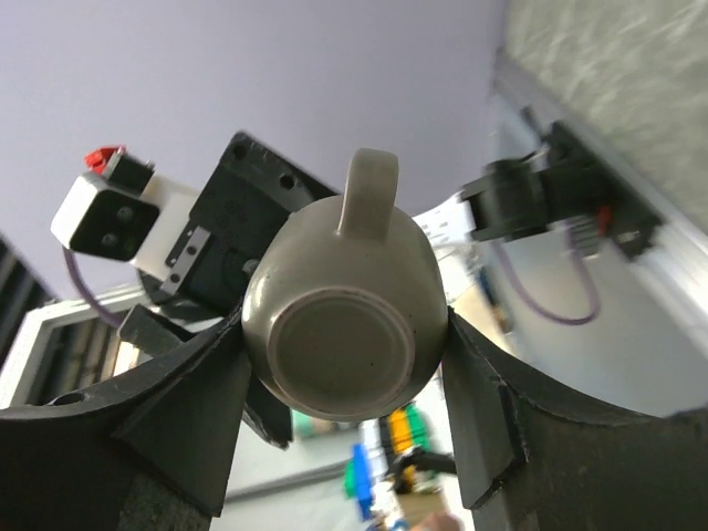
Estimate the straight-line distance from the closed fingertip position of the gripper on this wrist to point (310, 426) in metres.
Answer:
2.483

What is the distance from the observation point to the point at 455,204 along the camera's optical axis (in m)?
0.498

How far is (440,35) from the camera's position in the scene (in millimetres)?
636

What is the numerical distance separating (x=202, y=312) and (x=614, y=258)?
0.456m

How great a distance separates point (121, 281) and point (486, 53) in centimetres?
77.8

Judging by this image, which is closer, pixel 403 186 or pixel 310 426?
pixel 403 186

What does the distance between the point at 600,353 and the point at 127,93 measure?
0.754 meters

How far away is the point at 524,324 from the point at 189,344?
0.825m

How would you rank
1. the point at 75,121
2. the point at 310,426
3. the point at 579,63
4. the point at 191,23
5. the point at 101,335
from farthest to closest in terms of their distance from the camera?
the point at 101,335, the point at 310,426, the point at 75,121, the point at 191,23, the point at 579,63

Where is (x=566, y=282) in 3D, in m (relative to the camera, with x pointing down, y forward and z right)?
(0.028, 0.627, 0.297)

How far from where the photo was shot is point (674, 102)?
1.202 ft

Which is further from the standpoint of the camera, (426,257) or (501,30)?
(501,30)

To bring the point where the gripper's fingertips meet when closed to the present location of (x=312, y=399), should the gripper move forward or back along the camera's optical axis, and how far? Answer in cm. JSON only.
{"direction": "back", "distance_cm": 2.8}

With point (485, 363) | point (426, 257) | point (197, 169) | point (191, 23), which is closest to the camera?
point (485, 363)

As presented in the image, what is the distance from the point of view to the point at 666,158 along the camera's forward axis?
390 mm

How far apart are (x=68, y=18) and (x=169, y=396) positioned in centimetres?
65.9

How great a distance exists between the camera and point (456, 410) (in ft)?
0.390

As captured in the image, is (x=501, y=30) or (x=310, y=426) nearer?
(x=501, y=30)

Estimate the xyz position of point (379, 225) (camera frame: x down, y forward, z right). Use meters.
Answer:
(-0.010, 0.115, 0.005)

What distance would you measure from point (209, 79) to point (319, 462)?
220.9 cm

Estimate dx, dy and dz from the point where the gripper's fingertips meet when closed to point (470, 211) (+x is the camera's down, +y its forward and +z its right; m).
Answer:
(-0.076, 0.337, 0.127)

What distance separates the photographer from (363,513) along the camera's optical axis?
6.700ft

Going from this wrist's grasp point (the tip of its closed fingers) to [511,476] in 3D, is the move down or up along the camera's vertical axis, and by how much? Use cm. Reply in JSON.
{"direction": "down", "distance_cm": 1.9}

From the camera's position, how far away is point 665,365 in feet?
1.493

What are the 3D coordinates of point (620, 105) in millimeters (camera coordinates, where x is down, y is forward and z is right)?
(-159, 432, 260)

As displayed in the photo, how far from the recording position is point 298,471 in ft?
7.708

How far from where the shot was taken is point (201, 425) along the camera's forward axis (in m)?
0.098
